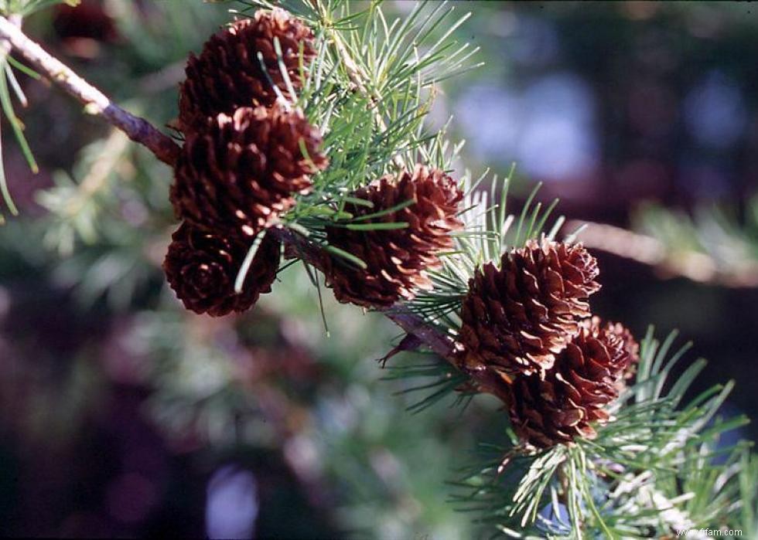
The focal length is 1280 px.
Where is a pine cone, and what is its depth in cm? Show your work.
Location: (245, 169)
Edges: (175, 211), (315, 127)
Size in the image = sqrt((315 - 175)^2 + (211 - 127)^2) = 163 px
Real size ≈ 2.9 cm
Depth = focal length * real size / size in the image = 1280 * 2.9 / 163 = 22.8 cm
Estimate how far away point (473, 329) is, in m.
0.25
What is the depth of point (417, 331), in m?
0.26
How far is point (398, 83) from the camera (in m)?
0.26
